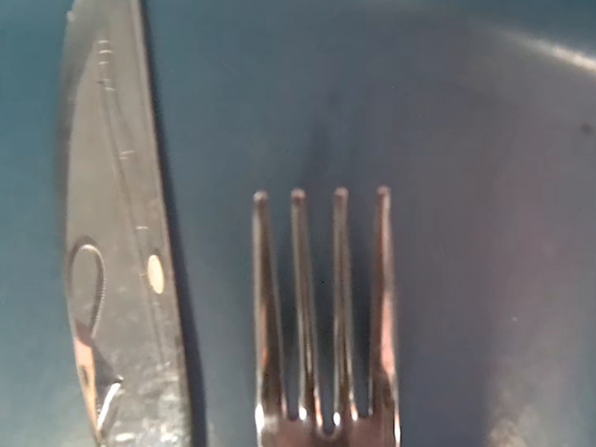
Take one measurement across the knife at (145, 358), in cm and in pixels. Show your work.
Actual span ≈ 1.8 cm
Edges: (76, 366), (184, 354)
Span in pixels = √((184 - 76)² + (366 - 354)²) = 109 px
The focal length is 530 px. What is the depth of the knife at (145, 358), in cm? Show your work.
Depth = focal length · actual span / span in pixels = 530 · 1.8 / 109 = 8.8 cm
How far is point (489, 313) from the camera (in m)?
0.08
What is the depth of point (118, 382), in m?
0.08
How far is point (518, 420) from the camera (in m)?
0.09
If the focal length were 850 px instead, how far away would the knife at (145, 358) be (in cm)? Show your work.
Depth = focal length · actual span / span in pixels = 850 · 1.8 / 109 = 14.0 cm
